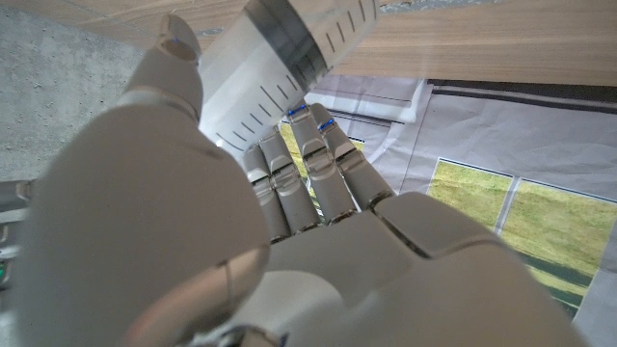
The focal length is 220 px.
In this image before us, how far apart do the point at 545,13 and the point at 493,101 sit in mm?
226

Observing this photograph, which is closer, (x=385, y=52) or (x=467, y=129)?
(x=385, y=52)

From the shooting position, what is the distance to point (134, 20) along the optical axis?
1.280ft

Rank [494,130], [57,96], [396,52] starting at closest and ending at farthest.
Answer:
[396,52], [494,130], [57,96]

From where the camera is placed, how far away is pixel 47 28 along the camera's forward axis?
482mm

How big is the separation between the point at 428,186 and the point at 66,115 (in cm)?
85.1

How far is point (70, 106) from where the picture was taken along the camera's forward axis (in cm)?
53.4

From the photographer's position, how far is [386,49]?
1.024 ft

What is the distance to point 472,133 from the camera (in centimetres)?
38.7

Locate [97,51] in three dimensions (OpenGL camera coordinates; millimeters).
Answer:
(-527, 299, -553)

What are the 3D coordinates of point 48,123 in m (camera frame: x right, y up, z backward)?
(-0.603, 0.119, -0.512)

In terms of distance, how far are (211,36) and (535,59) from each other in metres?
0.483

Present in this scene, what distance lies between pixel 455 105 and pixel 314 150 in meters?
0.405

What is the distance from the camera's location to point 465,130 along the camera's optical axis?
1.291 ft

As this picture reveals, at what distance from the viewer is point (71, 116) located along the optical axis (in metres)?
0.539

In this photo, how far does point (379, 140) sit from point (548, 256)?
31.8 centimetres

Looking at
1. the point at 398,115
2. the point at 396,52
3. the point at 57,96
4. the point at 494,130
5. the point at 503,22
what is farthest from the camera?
the point at 57,96

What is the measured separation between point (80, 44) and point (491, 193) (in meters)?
0.939

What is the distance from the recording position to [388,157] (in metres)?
0.467

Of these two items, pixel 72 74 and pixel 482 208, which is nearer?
pixel 482 208

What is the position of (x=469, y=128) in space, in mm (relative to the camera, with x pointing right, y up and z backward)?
(300, 83, -389)

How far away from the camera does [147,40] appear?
50.9 centimetres

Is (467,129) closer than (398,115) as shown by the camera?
Yes
